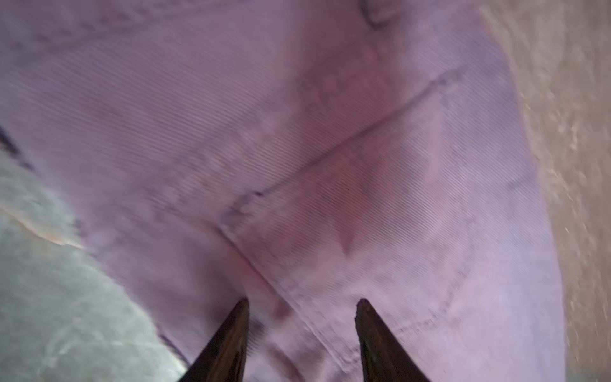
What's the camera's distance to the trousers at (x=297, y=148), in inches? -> 4.3 inches.
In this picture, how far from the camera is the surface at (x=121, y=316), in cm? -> 9.7 centimetres.
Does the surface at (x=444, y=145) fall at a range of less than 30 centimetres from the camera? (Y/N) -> Y.
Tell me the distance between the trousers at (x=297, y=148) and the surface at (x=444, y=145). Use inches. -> 3.8 inches.
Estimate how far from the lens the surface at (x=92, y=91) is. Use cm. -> 8.0 centimetres.
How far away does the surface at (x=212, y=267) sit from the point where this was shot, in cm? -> 10.6 centimetres.
